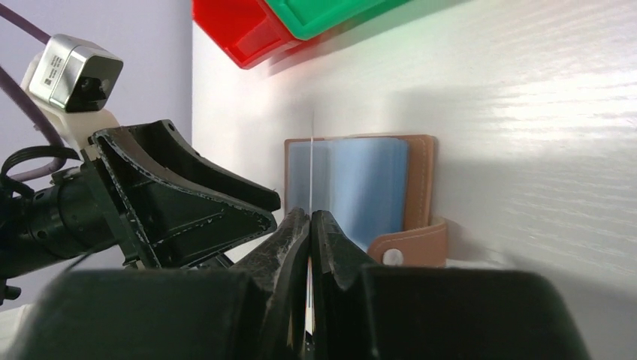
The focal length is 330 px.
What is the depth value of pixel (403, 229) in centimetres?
Roughly 17.9 cm.
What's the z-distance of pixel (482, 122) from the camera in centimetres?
Depth: 14.4 cm.
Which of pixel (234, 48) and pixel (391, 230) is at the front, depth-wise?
Pixel (391, 230) is the nearer one.
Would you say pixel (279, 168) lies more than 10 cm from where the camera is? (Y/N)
Y
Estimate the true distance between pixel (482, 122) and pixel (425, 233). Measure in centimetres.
Straight line: 5.6 cm.
